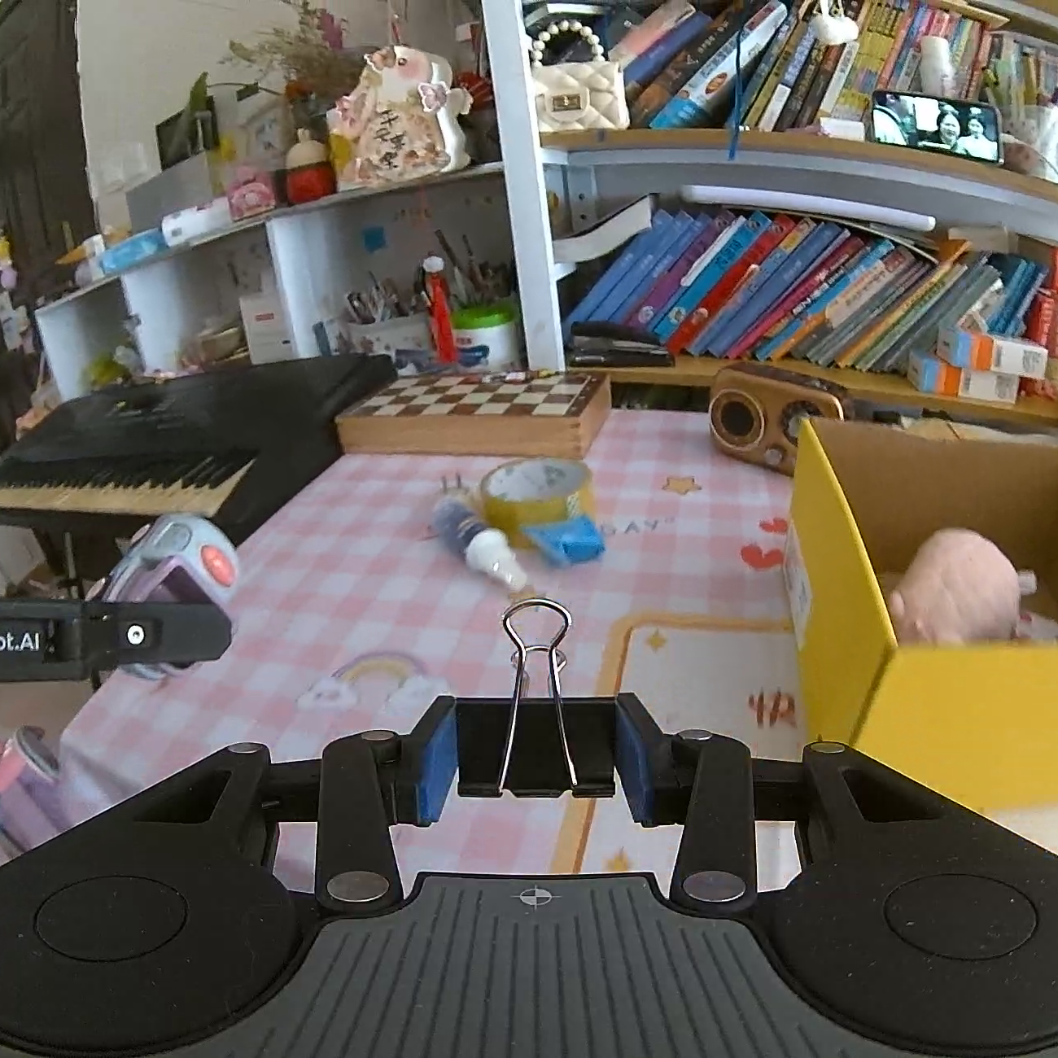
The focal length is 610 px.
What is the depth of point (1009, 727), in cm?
19.0
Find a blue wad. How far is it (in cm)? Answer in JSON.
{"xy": [566, 544], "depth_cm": 43.0}
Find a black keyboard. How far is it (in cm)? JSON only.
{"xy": [155, 448], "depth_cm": 70.9}
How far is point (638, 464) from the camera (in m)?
0.568
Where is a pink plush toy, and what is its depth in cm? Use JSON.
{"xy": [956, 586], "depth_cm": 27.7}
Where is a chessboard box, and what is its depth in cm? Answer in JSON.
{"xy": [472, 411], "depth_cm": 60.6}
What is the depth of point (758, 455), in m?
0.535
